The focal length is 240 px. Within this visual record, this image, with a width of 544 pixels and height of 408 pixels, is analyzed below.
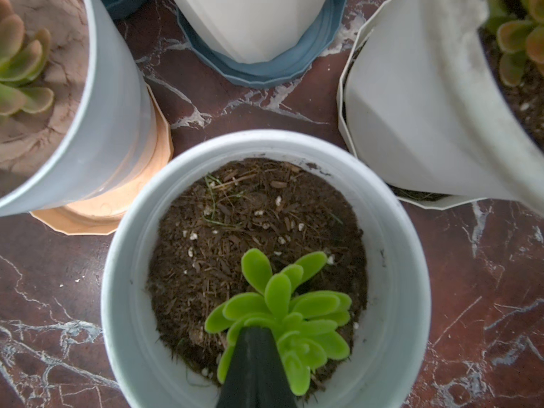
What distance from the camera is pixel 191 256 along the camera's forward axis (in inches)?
4.94

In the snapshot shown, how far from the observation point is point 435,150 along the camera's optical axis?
0.386 ft

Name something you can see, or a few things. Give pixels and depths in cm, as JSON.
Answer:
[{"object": "bright green succulent", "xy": [289, 307], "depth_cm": 10.8}]

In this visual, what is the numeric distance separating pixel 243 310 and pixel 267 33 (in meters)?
0.150

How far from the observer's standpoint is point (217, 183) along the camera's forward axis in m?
0.124

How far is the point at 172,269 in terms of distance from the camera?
0.406 feet

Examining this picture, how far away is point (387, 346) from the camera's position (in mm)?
114

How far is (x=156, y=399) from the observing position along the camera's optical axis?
0.099m

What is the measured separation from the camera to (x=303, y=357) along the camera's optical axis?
0.103 metres

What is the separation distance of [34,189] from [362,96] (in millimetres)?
184

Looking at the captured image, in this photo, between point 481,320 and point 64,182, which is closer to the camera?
point 64,182

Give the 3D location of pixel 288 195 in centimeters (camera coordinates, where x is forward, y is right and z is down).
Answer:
(12.9, 0.8, -0.4)

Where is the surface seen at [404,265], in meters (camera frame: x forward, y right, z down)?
(0.109, 0.057, 0.025)

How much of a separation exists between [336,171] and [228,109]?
5.16 inches

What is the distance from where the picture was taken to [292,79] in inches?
7.95

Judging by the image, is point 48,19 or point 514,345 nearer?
point 48,19

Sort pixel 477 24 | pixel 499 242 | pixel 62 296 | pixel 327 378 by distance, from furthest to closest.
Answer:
pixel 499 242, pixel 62 296, pixel 327 378, pixel 477 24

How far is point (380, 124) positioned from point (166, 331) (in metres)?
0.164
